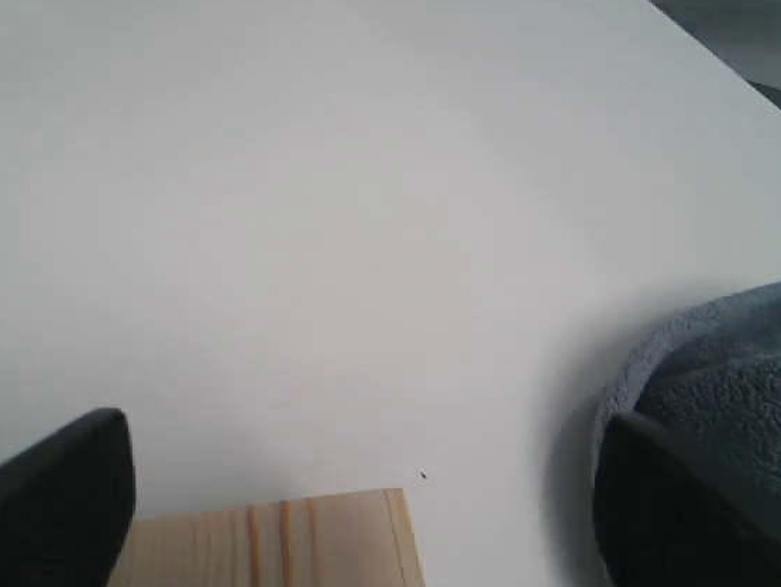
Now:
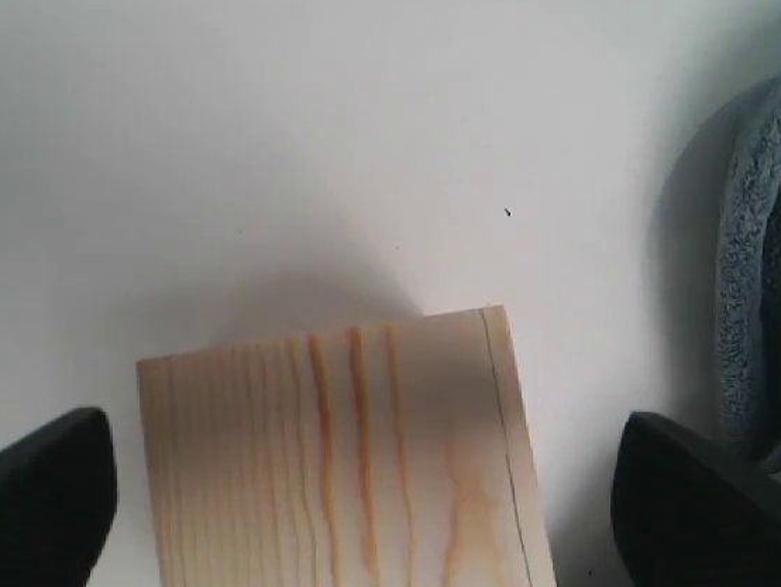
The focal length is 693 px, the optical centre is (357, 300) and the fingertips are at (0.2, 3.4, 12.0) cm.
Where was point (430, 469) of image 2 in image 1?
out of view
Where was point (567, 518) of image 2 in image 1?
out of view
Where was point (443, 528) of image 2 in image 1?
out of view
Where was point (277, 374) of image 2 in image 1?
[218, 537]
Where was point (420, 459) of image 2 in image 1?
out of view
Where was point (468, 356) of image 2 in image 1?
[374, 522]
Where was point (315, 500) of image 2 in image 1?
out of view
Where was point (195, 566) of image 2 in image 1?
out of view
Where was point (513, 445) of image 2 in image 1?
out of view
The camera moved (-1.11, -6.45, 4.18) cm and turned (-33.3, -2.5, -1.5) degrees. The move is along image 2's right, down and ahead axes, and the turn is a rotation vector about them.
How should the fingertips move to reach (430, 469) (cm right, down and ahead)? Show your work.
Match in image 1: out of view, so can't triangulate
Depth by eye ~ 14.5 cm
Right of the camera = (x - centre x) * depth / focal length = (430 - 357) * 14.5 / 693 = 1.5 cm
Down from the camera = (y - centre y) * depth / focal length = (469 - 300) * 14.5 / 693 = 3.5 cm
Offset = (right, down, depth) - fingertips = (1.5, 3.5, 14.5) - (0.2, 3.4, 12.0) = (1.3, 0.1, 2.5) cm
If I closed now, would that point be between the fingertips? no
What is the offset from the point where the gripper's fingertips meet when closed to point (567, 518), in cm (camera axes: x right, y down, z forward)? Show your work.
Match in image 1: out of view, so can't triangulate
Depth by eye ~ 22.6 cm
Right of the camera = (x - centre x) * depth / focal length = (567 - 357) * 22.6 / 693 = 6.8 cm
Down from the camera = (y - centre y) * depth / focal length = (518 - 300) * 22.6 / 693 = 7.1 cm
Offset = (right, down, depth) - fingertips = (6.8, 7.1, 22.6) - (0.2, 3.4, 12.0) = (6.6, 3.7, 10.6) cm
If I closed now, would that point be between the fingertips? no
